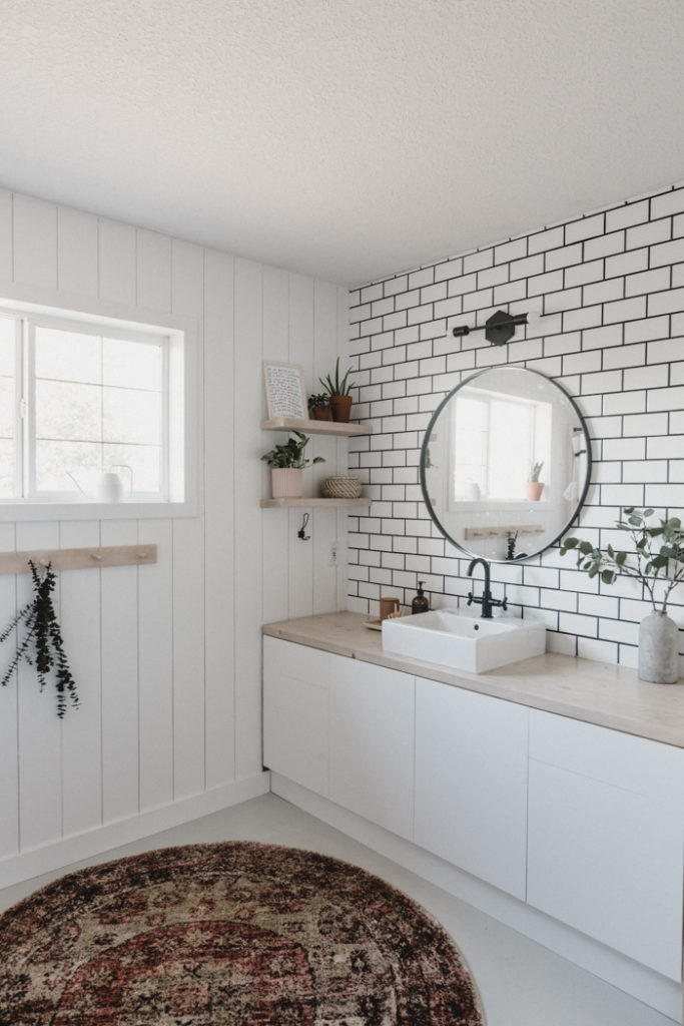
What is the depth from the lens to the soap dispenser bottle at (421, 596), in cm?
329.1
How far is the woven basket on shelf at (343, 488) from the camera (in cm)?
353.9
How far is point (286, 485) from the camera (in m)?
3.340
